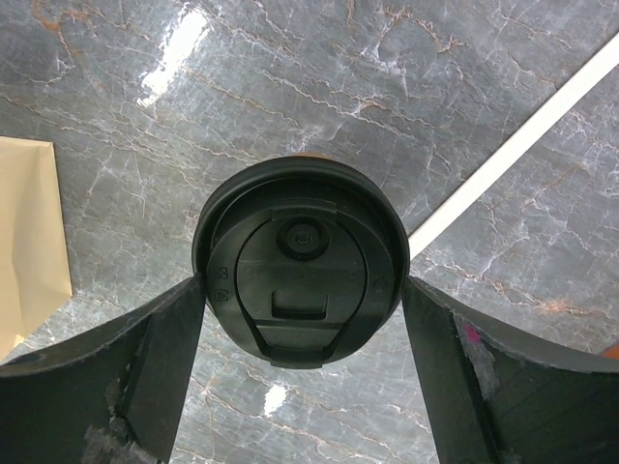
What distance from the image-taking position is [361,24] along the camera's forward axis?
0.202m

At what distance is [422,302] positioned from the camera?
125mm

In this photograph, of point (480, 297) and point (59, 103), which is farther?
point (480, 297)

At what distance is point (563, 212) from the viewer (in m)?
0.239

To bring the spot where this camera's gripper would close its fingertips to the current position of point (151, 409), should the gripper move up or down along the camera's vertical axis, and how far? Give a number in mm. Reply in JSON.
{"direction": "down", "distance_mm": 26}

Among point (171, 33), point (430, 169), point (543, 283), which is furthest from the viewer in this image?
point (543, 283)

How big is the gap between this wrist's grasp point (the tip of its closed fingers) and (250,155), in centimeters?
11.0

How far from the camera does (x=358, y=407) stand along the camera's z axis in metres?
0.306

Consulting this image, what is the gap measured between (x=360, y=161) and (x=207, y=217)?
0.387ft

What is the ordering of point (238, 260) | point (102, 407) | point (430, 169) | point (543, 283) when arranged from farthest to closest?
point (543, 283) > point (430, 169) > point (238, 260) > point (102, 407)

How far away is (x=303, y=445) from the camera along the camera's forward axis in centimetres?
32.4

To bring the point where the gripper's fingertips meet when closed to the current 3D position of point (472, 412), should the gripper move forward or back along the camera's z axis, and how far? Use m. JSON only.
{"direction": "back", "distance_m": 0.061}

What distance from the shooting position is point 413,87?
0.213m

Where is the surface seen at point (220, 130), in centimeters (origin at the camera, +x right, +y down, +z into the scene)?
(-5.2, -6.1, 22.4)

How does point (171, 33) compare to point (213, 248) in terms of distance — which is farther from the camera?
point (171, 33)

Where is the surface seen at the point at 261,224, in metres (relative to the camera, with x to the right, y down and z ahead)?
(-0.016, -0.003, 0.130)

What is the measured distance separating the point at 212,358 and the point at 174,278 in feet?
0.236

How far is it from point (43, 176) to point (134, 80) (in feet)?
0.266

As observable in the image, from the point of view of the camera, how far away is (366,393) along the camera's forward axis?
300 millimetres

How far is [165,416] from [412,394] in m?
0.241

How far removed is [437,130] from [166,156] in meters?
0.164

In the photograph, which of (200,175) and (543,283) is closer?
(200,175)

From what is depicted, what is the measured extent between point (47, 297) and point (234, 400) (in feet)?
0.517

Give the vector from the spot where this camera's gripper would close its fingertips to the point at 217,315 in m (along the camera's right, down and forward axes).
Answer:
(-0.034, 0.012, 0.000)

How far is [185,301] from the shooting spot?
126mm

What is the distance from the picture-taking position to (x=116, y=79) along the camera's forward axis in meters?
0.215

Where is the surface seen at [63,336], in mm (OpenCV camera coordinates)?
(-186, 79, 285)
